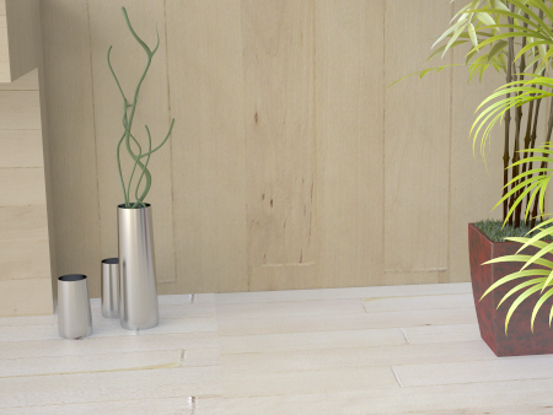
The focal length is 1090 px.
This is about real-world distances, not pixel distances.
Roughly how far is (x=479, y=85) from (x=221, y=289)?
87 cm

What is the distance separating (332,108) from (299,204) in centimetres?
27

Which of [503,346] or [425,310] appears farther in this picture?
[425,310]

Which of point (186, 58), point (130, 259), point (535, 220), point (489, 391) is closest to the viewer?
point (489, 391)

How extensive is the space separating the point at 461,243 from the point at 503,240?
65cm

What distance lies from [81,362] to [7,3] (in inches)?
29.8

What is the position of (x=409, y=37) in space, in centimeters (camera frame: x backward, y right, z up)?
(-280, 34, 44)

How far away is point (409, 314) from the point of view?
8.72 feet

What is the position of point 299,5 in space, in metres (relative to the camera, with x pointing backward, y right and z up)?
(-2.76, 0.06, 0.51)

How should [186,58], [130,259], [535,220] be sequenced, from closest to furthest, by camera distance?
[535,220] < [130,259] < [186,58]

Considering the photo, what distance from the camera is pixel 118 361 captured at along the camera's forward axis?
239cm

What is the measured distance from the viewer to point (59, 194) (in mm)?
2810

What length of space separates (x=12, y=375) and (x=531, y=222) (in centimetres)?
113

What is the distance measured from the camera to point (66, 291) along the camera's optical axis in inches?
99.4

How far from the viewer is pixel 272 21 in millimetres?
2766

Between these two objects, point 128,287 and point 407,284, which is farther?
point 407,284

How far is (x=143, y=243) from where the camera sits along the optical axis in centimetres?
256

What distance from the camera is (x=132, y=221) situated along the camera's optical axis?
255cm

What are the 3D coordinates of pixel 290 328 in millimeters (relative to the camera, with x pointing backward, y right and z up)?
(-2578, 34, -286)

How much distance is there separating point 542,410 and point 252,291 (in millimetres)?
1051

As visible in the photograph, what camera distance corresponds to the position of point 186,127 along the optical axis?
2802mm

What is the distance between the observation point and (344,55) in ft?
9.17

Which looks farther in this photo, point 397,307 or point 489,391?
point 397,307
